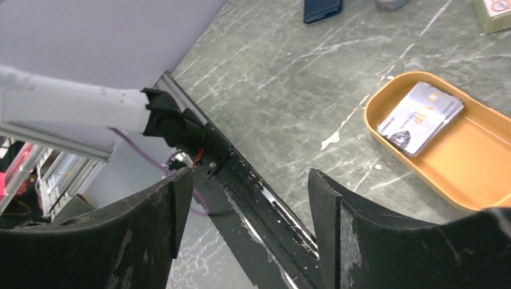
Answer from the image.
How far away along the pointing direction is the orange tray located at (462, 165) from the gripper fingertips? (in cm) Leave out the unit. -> 10.0
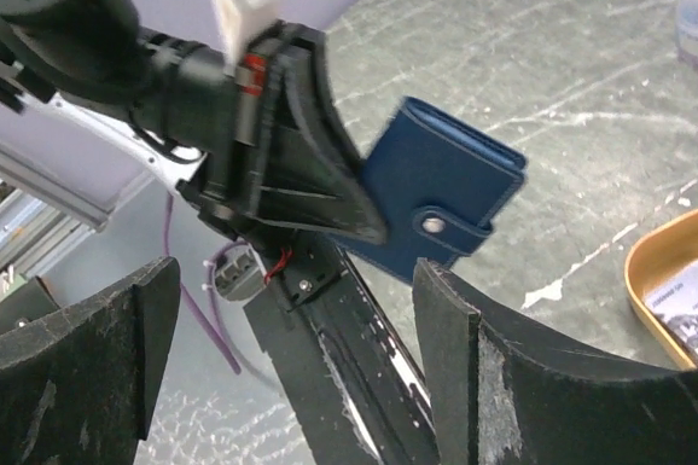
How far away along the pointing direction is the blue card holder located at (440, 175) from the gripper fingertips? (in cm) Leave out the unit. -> 11.2
